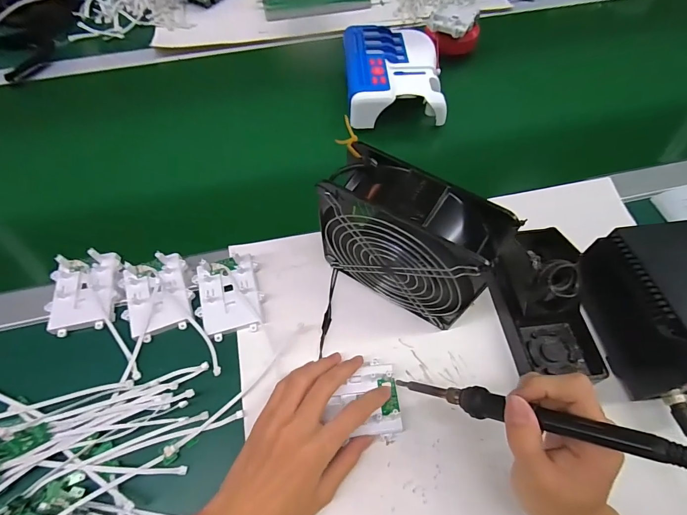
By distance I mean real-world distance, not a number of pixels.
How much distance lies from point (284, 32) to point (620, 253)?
0.622 m

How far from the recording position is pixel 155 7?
667mm

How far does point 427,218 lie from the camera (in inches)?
10.21

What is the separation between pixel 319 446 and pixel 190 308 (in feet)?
0.648

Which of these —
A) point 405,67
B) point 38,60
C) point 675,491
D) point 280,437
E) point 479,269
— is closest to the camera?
point 479,269

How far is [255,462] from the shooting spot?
274 millimetres

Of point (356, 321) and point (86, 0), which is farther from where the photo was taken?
point (86, 0)

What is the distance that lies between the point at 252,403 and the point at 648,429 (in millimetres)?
365

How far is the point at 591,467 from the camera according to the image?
218 millimetres

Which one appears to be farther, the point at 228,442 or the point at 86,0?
the point at 86,0

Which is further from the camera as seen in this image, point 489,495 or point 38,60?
point 38,60

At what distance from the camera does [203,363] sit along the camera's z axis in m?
0.349

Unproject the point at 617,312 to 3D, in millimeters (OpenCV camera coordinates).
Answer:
(255, 51, 334)

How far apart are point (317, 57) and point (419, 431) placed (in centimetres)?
69.2

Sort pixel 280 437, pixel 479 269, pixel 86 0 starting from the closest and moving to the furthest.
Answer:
pixel 479 269 < pixel 280 437 < pixel 86 0

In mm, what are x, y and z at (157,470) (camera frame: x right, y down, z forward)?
(-159, 182, 307)

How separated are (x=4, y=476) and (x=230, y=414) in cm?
18.4

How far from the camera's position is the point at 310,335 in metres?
0.364

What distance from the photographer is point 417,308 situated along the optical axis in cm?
35.0

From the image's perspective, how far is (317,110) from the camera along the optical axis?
2.571 ft

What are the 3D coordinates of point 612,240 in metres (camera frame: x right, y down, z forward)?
(0.253, -0.016, 0.337)

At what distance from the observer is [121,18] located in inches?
25.56

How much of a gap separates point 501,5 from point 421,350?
668 millimetres
